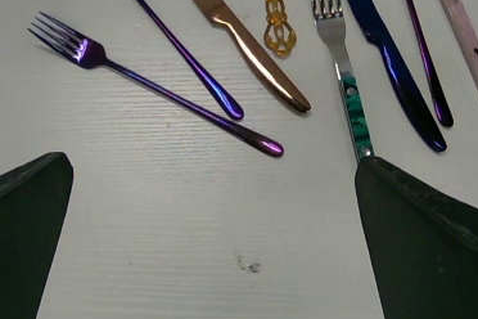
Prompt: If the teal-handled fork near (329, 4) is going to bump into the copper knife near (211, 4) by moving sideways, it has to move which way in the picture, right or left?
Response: Left

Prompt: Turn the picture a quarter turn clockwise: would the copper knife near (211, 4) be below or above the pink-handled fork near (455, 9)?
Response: Above

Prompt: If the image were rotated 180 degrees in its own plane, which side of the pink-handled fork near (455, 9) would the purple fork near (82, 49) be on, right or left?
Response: Right

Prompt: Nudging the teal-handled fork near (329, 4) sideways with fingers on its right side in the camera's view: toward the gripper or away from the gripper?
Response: Toward the gripper

